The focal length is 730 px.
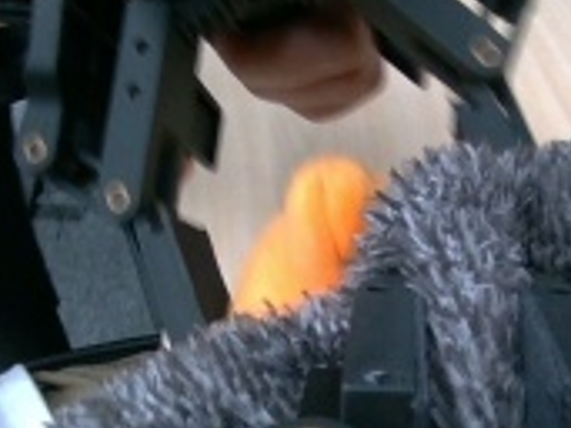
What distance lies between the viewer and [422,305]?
0.093 meters

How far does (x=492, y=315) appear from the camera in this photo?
9.1cm

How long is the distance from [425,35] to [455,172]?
0.052 metres

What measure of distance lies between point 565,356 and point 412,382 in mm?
18

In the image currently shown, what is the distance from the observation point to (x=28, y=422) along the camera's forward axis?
0.359 metres

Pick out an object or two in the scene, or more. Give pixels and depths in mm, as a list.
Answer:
- orange plush (308, 249): 138 mm
- grey cover (519, 289): 94 mm

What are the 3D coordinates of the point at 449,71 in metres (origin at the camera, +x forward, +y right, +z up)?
(0.158, 0.036, 0.031)

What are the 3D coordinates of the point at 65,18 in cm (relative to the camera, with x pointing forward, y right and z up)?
(17.1, -4.7, 4.2)

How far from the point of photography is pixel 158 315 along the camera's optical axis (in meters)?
0.156

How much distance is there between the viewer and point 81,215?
1.442 meters

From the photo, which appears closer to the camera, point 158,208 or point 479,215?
point 479,215

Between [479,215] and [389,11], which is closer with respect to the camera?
[479,215]

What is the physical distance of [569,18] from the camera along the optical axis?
38.6cm

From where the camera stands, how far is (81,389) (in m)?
0.385

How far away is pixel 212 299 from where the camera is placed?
0.521ft

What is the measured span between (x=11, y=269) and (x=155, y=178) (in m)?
0.391

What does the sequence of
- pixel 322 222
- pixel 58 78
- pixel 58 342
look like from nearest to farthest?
pixel 322 222
pixel 58 78
pixel 58 342

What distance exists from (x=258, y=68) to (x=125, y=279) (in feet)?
3.698
